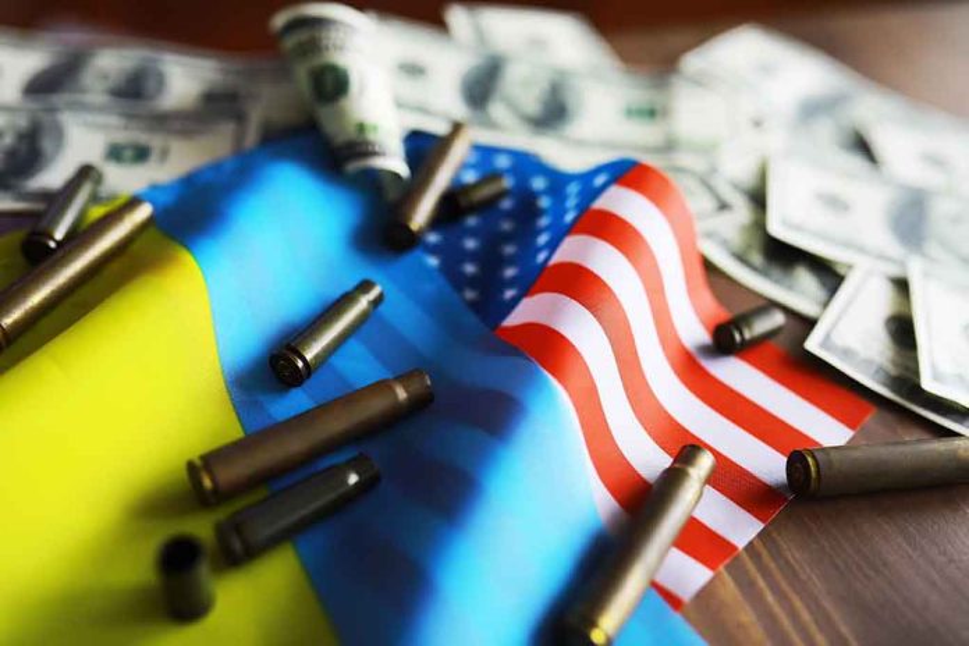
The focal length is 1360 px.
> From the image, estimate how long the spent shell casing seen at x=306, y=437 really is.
close to 61 millimetres
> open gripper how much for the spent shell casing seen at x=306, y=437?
11 millimetres or so.
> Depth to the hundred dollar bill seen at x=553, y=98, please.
464 millimetres or so.
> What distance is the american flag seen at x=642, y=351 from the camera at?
The depth is 358 millimetres.
